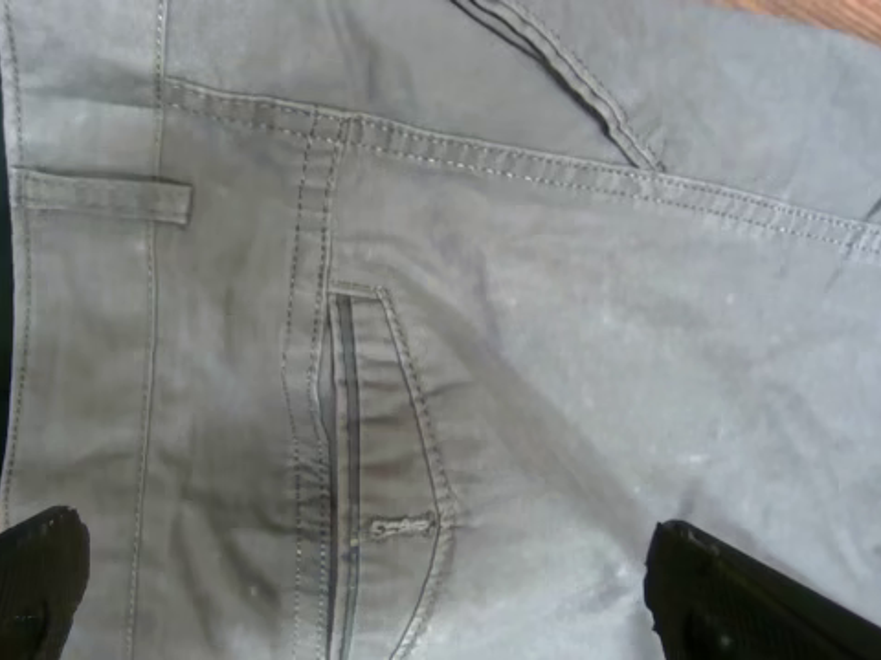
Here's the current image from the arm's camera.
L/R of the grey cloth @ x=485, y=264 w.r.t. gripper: Right
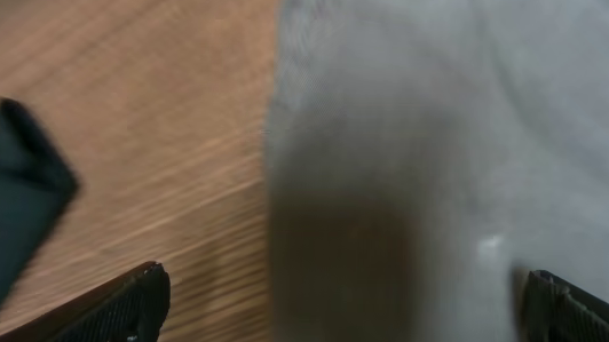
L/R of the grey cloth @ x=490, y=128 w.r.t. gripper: Right
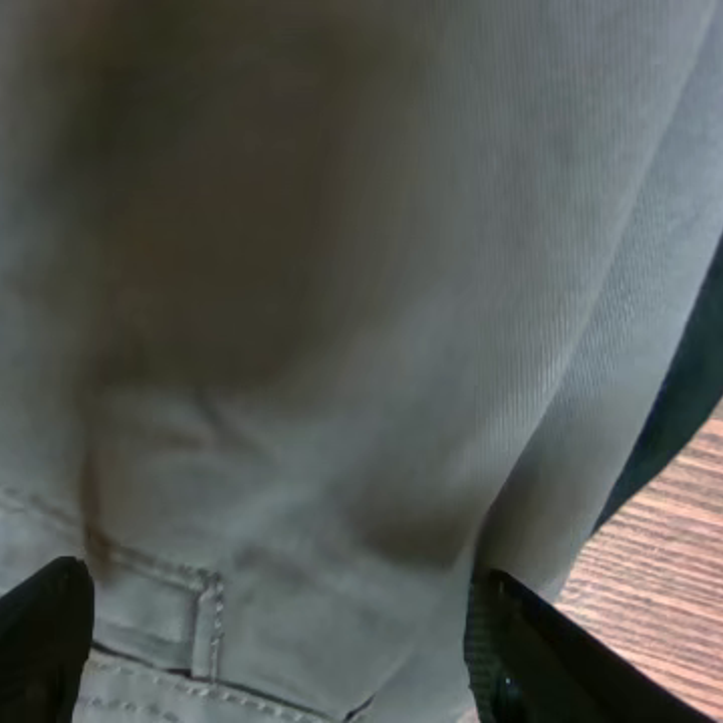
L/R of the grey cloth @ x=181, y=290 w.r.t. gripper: Left
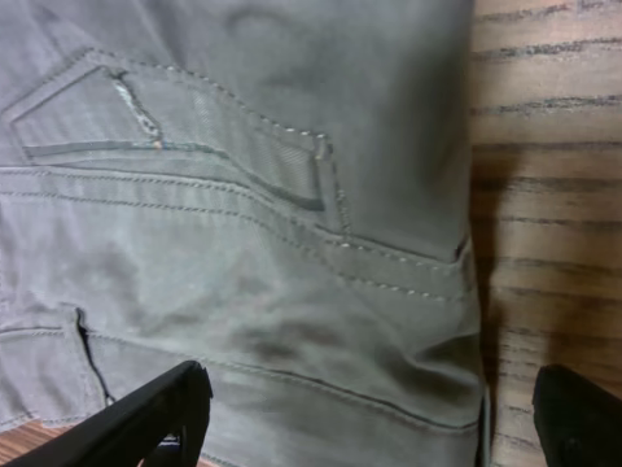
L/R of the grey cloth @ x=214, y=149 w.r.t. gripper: Left
